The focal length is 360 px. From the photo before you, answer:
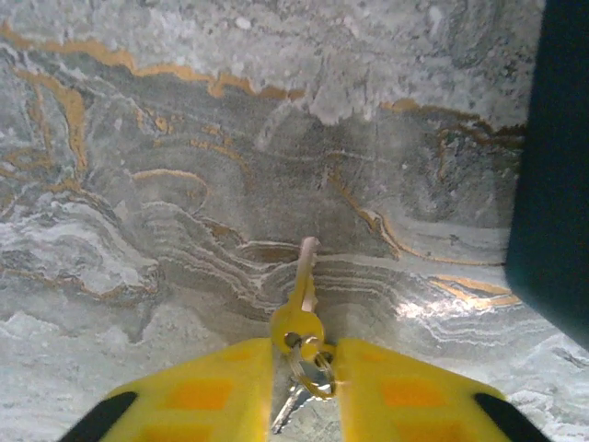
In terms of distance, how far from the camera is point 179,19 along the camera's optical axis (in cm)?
7.3

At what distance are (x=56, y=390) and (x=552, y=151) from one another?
135 mm

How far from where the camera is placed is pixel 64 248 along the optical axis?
0.284ft

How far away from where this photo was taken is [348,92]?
0.078 metres

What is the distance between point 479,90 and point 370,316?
5.9 cm

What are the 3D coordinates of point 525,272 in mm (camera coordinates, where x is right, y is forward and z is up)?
(53, 82, -12)

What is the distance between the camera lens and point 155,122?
7.9cm

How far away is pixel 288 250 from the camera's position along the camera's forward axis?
0.287ft

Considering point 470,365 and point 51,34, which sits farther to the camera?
point 470,365

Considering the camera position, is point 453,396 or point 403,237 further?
point 403,237

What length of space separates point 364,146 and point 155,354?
2.97 inches

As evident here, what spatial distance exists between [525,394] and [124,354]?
0.364 ft

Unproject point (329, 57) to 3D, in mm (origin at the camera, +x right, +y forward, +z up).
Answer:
(8, 76, 35)

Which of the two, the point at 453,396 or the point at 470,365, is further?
the point at 470,365

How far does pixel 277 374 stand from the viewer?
0.302 feet

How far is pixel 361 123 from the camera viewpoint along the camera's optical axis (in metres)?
0.080

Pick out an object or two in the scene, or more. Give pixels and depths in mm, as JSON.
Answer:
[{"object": "brass-yellow key", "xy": [301, 298], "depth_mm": 86}]

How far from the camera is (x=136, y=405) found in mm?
61
